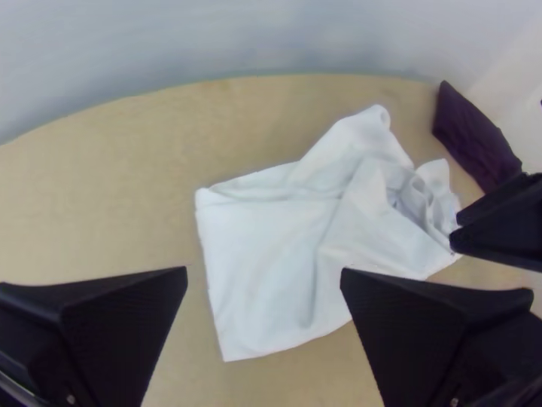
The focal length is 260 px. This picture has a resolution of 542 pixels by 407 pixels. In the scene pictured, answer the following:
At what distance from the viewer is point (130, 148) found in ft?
0.929

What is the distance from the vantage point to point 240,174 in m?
0.300

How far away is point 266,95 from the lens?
1.136ft

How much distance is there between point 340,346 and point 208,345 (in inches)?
5.82

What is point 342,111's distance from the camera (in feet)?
1.196

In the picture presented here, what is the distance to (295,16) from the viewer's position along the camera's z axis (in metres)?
0.309

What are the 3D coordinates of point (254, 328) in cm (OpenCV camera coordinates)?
(-1.6, 12.4, 23.5)

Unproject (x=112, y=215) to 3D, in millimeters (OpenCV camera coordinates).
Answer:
(-179, 13, 254)

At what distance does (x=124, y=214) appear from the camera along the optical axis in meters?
0.258

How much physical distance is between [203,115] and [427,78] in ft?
2.018

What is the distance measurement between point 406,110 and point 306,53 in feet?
0.665

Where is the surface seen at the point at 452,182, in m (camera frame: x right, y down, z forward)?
(0.321, -0.038, 0.375)

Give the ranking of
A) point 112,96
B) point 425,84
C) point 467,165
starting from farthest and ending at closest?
point 425,84
point 467,165
point 112,96

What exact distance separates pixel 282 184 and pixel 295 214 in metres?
0.037

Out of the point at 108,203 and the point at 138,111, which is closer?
the point at 108,203

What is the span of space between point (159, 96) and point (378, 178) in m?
0.301

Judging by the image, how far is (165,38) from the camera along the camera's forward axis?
0.273m

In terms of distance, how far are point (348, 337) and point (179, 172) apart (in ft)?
0.897

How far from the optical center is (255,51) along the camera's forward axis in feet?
1.162

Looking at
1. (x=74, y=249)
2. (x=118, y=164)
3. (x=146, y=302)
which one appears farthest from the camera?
(x=118, y=164)

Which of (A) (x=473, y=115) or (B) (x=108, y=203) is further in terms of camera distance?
(A) (x=473, y=115)

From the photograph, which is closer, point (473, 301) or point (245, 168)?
point (473, 301)

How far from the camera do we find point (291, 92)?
35.7 cm
